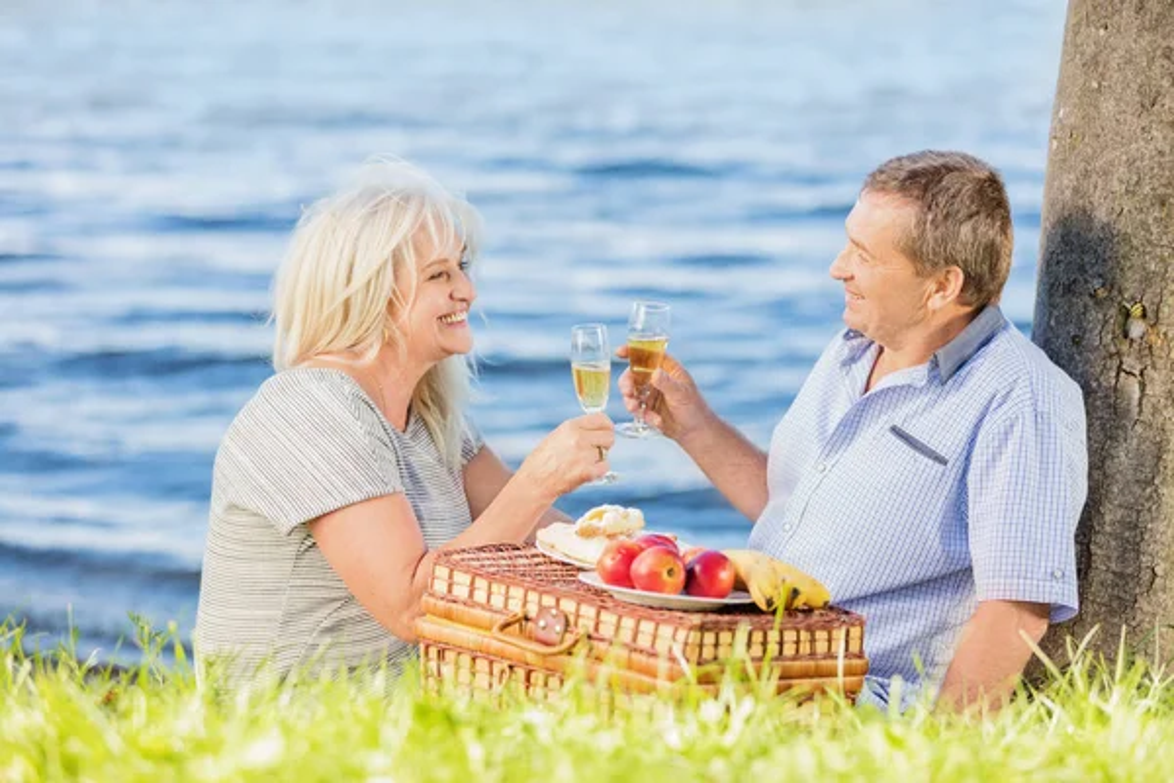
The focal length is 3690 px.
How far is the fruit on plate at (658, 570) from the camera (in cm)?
734.8
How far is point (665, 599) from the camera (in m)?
7.363
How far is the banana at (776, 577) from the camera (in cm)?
742.7
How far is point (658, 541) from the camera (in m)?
7.713
